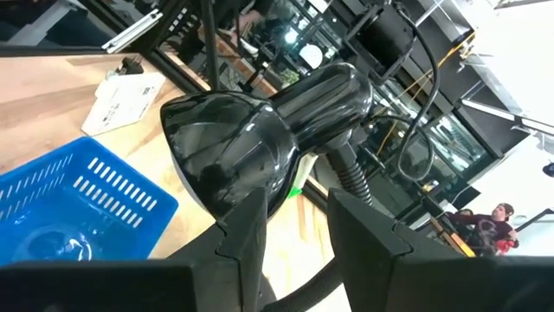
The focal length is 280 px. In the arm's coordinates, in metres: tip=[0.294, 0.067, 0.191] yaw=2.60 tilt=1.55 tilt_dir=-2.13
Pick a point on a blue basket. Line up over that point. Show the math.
Blue basket: pixel (85, 211)
Going straight down, the gripper lands: below the image
Offset right in the image ≈ -0.090 m
Offset up in the image ≈ 0.138 m
Image right, in the arm's axes = (cos(yaw), sin(yaw)) = (cos(2.60), sin(2.60)) = (-0.857, 0.516)
Image up, in the arm's axes = (-sin(yaw), cos(yaw)) = (-0.516, -0.857)
Move = offset right × image right + offset up × image up = -0.090 × (-0.857, 0.516) + 0.138 × (-0.516, -0.857) = (0.006, -0.165) m
Target = tip + move = (0.294, 0.067) + (0.006, -0.165) = (0.300, -0.098) m
Length of the move = √(0.006² + (-0.165)²) = 0.165 m
Already lined up (within 0.02 m)? 0.165 ≥ 0.02, so no
